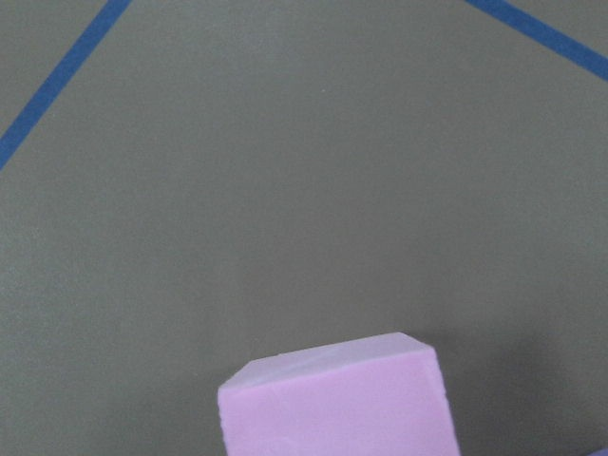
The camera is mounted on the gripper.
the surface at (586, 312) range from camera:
0.181 meters
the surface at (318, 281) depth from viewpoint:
0.189 meters
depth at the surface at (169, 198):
0.198 meters
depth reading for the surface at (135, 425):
0.184 meters
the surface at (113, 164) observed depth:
0.201 meters
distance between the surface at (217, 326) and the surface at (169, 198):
0.061 meters
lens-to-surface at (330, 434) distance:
0.118 meters
